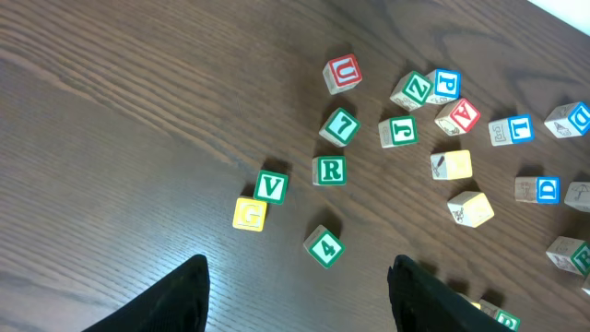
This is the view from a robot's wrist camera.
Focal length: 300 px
If a person nudged the yellow-faced cube at pixel 249,215 into line with the gripper, toward which side of the image would they nudge it? right
Is the green-framed cube at pixel 273,181 located at a straight-line distance greater than 90 millimeters from the gripper's fingertips? (yes/no) yes
Would advancing the gripper 75 millimeters along its pointing direction leave the fingertips short of the point level with the yellow-faced cube at pixel 249,215? (yes/no) yes
